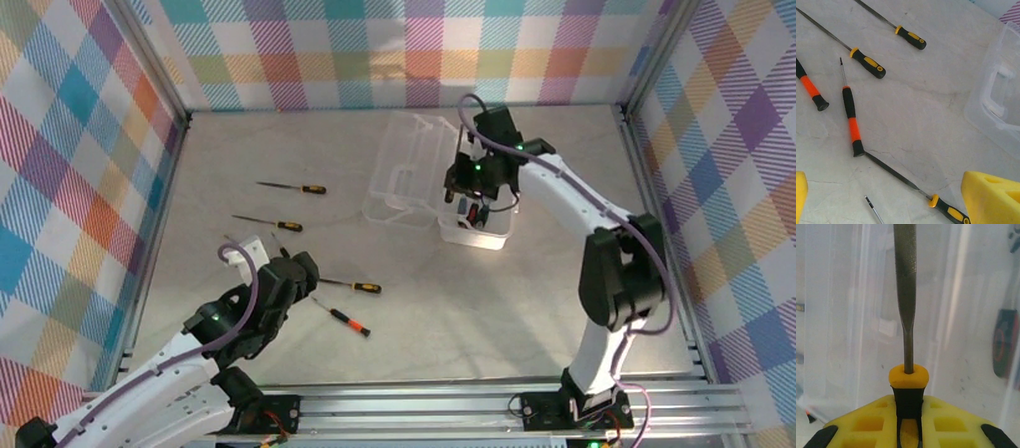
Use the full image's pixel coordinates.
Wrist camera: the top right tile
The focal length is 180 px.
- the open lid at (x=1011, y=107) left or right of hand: right
